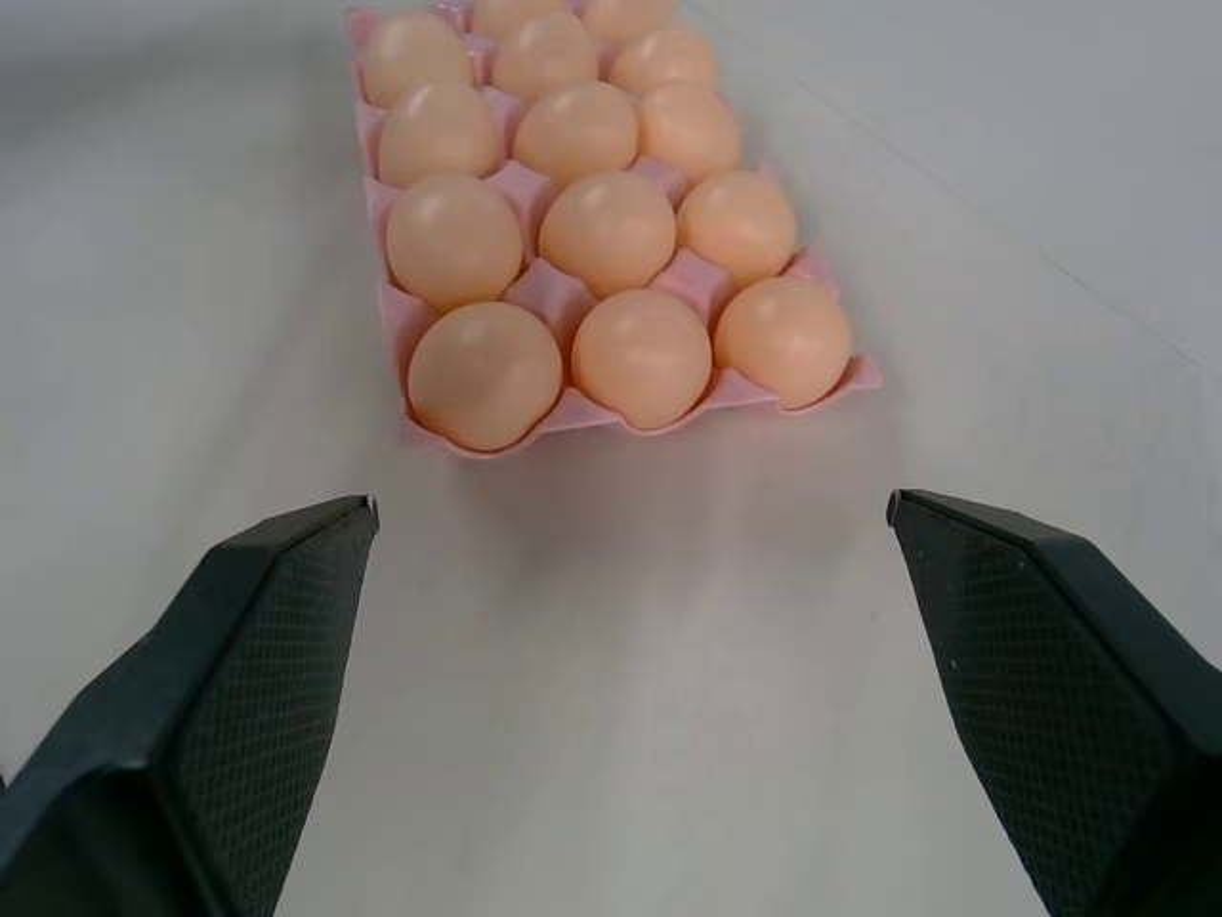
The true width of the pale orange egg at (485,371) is thirty-six millimetres.
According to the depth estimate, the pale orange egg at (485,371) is one hundred eighty-three millimetres from the camera.
